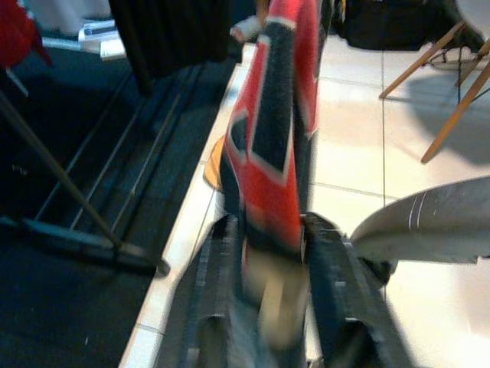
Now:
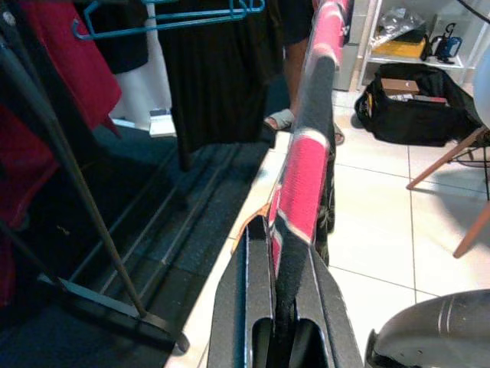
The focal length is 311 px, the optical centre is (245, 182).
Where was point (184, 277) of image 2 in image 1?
[157, 205]
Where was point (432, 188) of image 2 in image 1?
[404, 95]
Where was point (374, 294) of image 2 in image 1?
[347, 204]
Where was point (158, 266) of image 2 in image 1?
[128, 197]
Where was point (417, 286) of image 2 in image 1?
[386, 192]
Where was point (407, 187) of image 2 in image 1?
[380, 96]
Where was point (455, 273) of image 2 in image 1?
[423, 178]
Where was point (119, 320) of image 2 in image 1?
[96, 252]
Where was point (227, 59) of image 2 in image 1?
out of view
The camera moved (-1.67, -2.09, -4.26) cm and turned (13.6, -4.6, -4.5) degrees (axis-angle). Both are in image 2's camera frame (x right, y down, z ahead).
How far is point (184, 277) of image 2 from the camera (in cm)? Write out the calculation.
Match in image 1: (157, 205)
Lens distortion: small
Without the rotation = (157, 205) rotated by (-13.6, 4.6, 4.5) degrees = (176, 274)
Parallax in x = 176 - 184 = -8 px, too small to triangulate
Depth by eye: about 99.1 cm
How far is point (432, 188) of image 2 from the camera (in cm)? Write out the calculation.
Match in image 1: (404, 95)
Lens distortion: small
Without the rotation = (404, 95) rotated by (-13.6, 4.6, 4.5) degrees = (435, 182)
Parallax in y = 182 - 188 = -6 px, too small to triangulate
Depth by eye: about 128.2 cm
